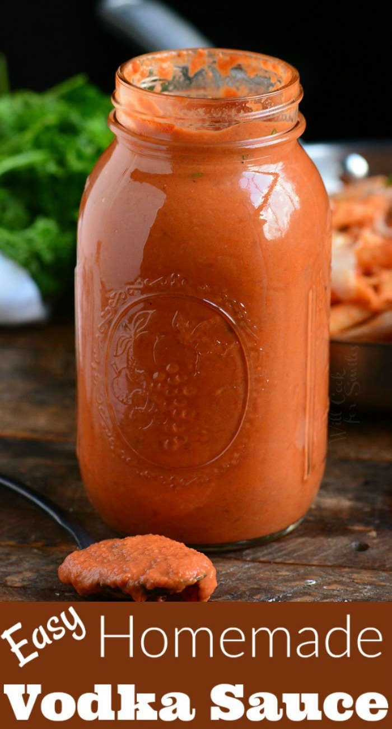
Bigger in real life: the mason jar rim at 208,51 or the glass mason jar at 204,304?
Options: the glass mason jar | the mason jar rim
the glass mason jar
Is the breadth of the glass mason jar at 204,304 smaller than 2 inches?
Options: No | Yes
No
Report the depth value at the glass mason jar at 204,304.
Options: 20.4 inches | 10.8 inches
20.4 inches
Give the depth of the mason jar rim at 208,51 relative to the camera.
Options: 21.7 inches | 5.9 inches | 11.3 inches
21.7 inches
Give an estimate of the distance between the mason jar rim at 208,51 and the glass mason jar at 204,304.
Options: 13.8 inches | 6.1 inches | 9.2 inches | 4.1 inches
4.1 inches
